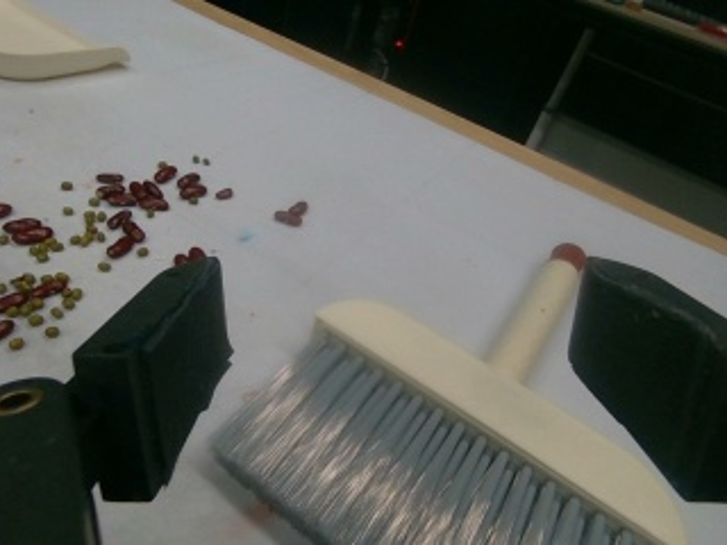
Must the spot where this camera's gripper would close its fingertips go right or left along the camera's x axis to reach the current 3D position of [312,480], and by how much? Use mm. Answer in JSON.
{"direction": "left", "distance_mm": 26}

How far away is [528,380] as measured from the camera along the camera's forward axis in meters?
0.251

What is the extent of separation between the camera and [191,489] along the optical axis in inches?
6.70

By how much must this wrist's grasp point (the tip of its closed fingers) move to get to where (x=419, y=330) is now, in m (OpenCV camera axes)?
(0.020, 0.022, 0.133)

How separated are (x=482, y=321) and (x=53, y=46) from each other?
40.1cm

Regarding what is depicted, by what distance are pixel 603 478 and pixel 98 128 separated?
350 mm

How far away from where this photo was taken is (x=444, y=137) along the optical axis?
455 mm

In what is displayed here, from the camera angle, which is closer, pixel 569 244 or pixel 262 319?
pixel 262 319

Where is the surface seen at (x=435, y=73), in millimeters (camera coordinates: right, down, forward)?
(268, -742, 1839)

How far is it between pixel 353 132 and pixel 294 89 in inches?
3.35

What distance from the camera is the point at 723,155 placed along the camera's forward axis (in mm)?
1421

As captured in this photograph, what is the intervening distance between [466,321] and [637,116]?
5.032ft

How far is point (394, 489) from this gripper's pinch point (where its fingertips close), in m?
0.099

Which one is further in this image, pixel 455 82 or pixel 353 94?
pixel 455 82

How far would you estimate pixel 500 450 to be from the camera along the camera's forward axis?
0.201m

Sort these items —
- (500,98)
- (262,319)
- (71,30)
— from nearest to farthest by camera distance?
(262,319)
(71,30)
(500,98)

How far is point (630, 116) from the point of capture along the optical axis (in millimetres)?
1508

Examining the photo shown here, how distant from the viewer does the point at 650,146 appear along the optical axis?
1512 millimetres

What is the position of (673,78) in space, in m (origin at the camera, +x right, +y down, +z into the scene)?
(0.885, -0.554, 1.402)

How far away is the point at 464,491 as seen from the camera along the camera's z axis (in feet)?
0.605

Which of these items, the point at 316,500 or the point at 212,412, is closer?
the point at 316,500

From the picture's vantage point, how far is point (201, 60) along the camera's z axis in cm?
45.7

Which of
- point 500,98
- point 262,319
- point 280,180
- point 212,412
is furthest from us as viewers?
point 500,98

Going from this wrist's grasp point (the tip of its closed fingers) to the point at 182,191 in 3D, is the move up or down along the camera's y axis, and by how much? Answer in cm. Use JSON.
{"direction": "up", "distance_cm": 5.5}

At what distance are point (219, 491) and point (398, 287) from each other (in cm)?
14.7

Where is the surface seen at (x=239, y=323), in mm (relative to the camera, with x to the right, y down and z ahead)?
(-58, 24, 232)

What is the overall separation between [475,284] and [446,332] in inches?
2.05
